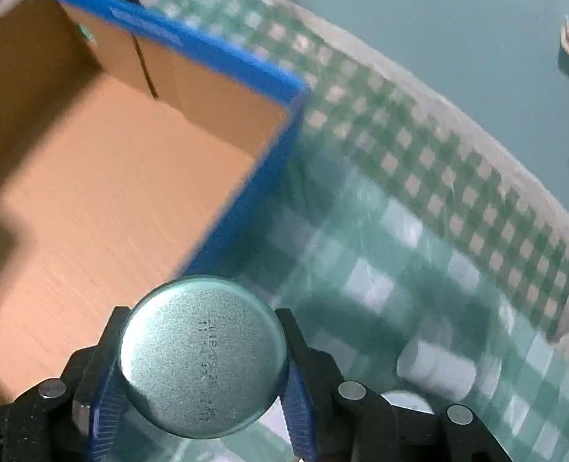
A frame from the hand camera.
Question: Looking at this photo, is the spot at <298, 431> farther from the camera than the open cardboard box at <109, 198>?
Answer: no

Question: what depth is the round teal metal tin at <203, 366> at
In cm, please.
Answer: 9.2 centimeters

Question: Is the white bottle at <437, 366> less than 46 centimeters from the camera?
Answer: yes

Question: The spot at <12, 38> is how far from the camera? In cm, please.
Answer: 19.6 centimeters

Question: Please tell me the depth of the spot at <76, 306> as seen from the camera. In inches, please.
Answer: 9.4 inches

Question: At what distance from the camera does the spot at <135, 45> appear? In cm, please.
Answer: 23.2 centimeters

